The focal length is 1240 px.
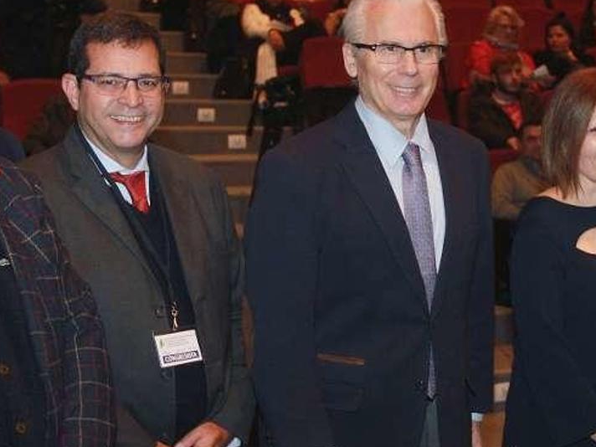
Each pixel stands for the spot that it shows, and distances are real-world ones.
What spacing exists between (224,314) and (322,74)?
4.96 meters

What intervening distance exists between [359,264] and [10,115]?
4117mm

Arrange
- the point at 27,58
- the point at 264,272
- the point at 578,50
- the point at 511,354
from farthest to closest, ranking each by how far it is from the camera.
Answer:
1. the point at 578,50
2. the point at 27,58
3. the point at 511,354
4. the point at 264,272

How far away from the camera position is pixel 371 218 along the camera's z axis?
2.46 m

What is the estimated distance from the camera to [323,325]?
2486mm

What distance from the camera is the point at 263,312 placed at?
2450mm

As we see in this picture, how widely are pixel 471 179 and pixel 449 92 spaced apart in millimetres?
5524

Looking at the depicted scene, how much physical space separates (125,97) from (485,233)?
812 millimetres

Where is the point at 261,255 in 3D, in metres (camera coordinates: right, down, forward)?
(-0.07, 0.06, 2.45)

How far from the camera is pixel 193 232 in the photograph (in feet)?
8.58

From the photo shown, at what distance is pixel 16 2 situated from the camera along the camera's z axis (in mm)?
6457

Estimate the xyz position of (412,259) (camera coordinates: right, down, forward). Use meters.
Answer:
(0.23, 0.07, 2.46)

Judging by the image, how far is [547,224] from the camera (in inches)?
107

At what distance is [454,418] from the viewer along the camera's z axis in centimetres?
254

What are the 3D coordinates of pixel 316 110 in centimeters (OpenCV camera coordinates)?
(10, -60, 660)

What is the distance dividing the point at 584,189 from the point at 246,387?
34.5 inches

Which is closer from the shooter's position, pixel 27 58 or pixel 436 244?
pixel 436 244

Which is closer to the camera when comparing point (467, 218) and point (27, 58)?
point (467, 218)

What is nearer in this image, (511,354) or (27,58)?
(511,354)

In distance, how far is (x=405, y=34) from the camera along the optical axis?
8.15 feet

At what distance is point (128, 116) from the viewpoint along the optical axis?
254 cm

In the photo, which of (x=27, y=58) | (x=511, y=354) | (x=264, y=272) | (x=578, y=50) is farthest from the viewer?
(x=578, y=50)

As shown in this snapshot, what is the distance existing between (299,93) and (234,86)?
0.81 metres
